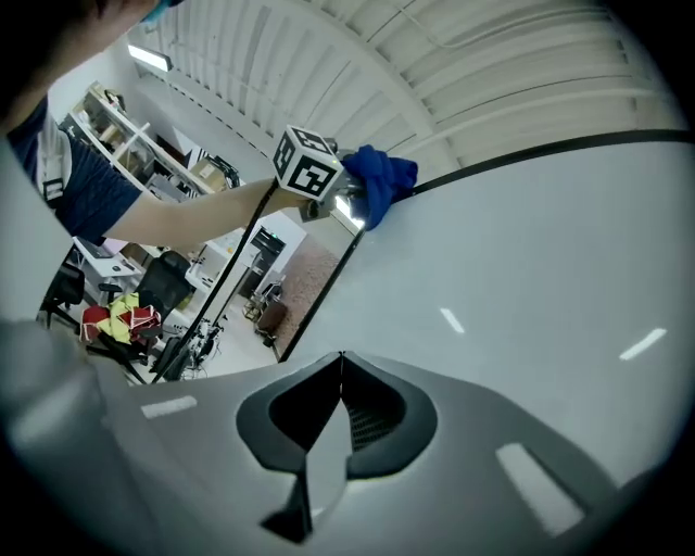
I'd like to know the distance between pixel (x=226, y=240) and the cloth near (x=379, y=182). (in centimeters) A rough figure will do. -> 187 centimeters
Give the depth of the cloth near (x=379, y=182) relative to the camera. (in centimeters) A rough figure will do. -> 25 centimeters
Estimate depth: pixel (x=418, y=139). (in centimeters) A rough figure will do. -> 95 centimeters
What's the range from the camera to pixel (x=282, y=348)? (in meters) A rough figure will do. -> 3.23 meters
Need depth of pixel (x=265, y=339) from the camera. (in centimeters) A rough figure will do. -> 361 centimeters
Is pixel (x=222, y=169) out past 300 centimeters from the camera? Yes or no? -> no
